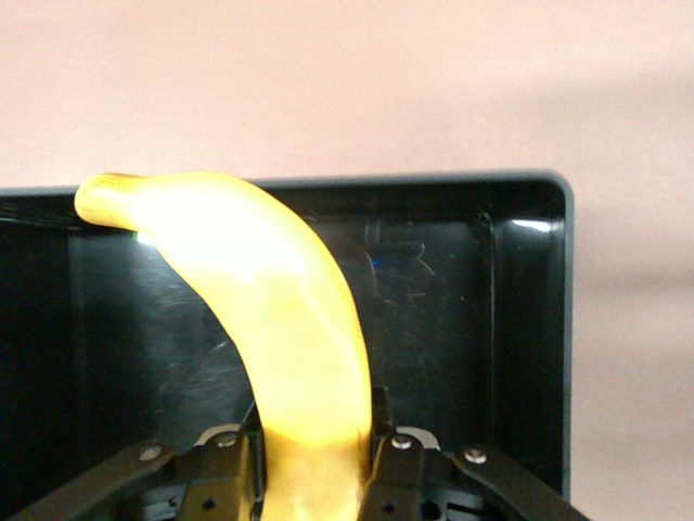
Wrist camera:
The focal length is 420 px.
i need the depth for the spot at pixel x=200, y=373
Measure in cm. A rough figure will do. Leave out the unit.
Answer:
30
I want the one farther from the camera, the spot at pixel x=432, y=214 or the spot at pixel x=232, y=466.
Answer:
spot at pixel x=432, y=214
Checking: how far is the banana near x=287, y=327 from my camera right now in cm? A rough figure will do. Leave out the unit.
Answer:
12
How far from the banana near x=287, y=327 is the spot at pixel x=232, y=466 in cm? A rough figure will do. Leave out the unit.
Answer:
4
